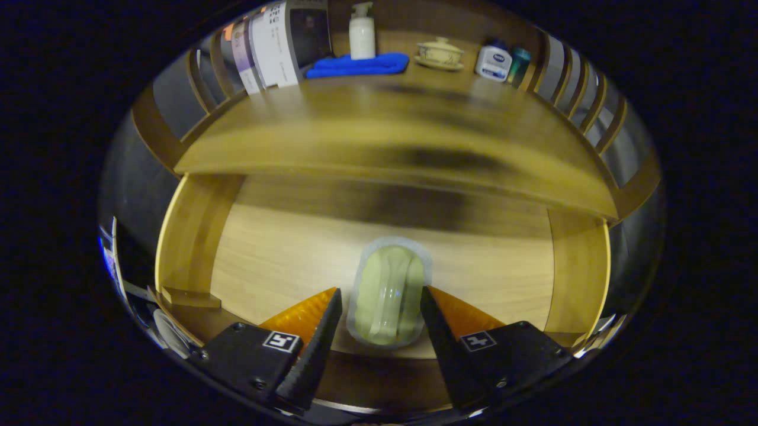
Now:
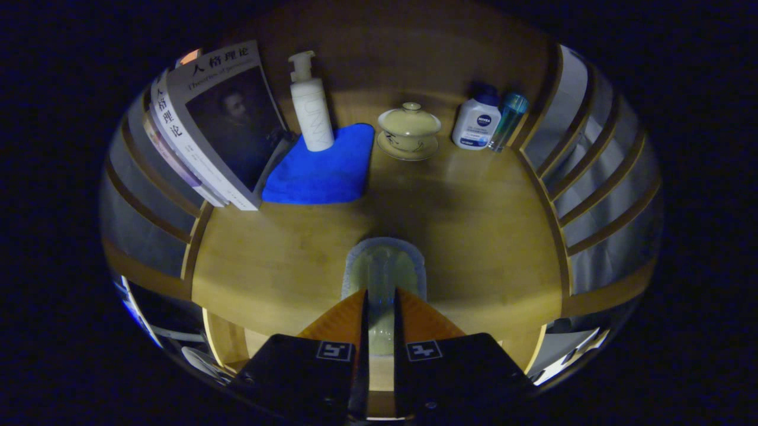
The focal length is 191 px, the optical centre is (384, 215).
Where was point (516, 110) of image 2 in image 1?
[523, 58]
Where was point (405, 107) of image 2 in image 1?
[437, 40]
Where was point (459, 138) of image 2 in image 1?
[481, 69]
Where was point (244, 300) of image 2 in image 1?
[244, 135]
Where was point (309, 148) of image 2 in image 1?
[353, 57]
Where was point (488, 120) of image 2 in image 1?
[502, 59]
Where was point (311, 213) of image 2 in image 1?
[353, 79]
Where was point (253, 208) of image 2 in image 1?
[294, 82]
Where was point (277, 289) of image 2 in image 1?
[296, 114]
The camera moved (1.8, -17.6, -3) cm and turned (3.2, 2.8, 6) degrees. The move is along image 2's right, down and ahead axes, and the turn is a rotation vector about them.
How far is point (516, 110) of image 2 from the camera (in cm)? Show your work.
Match in image 1: (523, 58)
Lens distortion: too large to triangulate
Depth by eye ≈ 18.7 cm
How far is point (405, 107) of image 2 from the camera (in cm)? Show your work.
Match in image 1: (437, 40)
Lens distortion: too large to triangulate
Depth by eye ≈ 20.3 cm
